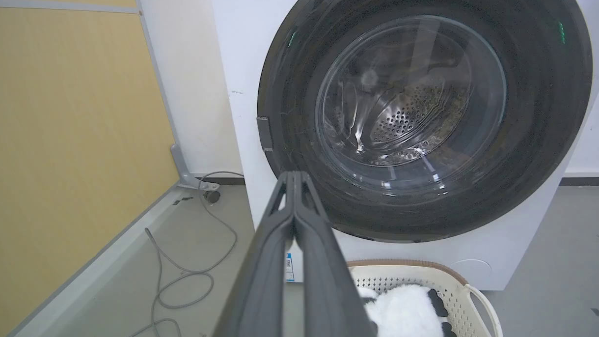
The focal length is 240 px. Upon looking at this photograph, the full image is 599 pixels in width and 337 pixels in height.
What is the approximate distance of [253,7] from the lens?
0.354 meters

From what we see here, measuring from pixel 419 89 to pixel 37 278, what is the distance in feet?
3.332

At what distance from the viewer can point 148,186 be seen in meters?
0.955

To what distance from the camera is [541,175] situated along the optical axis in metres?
0.371

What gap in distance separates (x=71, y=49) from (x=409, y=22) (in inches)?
33.82

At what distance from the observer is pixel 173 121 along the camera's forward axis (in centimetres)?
107.7

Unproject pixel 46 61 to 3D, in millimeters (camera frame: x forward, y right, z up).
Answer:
(581, -653, 276)

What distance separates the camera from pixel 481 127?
1.354ft

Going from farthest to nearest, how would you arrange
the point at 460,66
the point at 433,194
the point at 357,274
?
the point at 357,274
the point at 433,194
the point at 460,66

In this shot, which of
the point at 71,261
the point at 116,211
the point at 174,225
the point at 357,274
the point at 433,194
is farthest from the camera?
the point at 174,225

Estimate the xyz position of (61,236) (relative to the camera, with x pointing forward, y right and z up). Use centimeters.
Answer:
(65.2, -67.0, -19.2)

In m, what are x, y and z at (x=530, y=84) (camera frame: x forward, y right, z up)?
(0.334, 0.336, 0.122)

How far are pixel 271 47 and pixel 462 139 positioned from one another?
1.271 ft

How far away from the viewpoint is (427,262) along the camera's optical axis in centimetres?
53.8

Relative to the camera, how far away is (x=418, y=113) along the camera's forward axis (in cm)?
45.8

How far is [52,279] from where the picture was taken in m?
0.632

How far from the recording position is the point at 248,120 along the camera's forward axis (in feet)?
1.443

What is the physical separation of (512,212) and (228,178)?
106.5 centimetres

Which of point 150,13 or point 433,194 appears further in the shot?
point 150,13

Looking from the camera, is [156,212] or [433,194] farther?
[156,212]

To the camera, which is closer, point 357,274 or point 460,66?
point 460,66

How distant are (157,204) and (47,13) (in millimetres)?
729

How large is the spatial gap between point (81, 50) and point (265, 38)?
0.661 m
